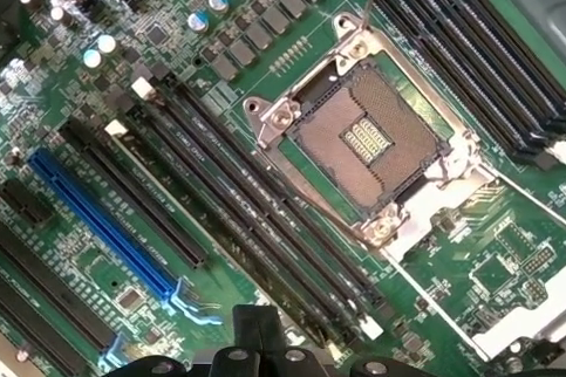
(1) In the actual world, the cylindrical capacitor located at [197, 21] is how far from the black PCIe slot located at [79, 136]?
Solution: 2.9 inches
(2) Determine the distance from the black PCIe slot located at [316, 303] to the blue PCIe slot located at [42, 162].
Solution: 5.7 inches
